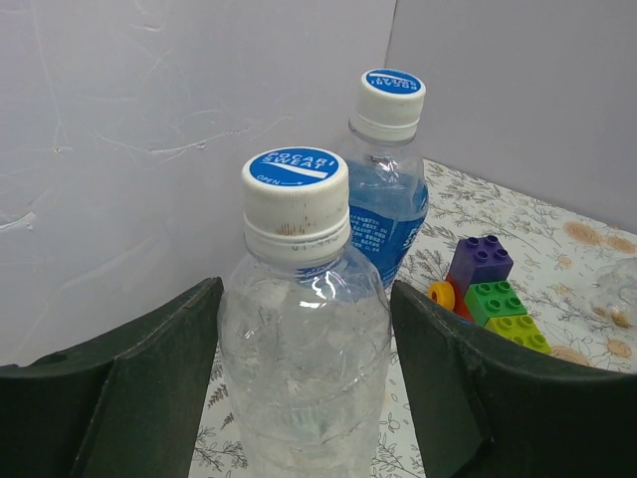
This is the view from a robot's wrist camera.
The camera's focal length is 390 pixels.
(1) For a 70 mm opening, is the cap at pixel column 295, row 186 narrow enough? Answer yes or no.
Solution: Yes.
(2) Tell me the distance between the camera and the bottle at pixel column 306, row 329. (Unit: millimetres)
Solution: 121 mm.
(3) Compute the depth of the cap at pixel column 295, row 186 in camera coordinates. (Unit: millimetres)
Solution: 104 mm.
